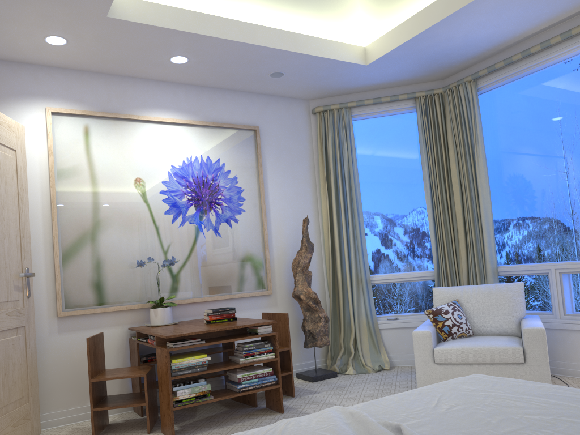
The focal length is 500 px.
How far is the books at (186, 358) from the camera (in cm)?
305.0
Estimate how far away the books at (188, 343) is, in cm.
305.3
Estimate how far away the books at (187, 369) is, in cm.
303.6
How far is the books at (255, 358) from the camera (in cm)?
329.2
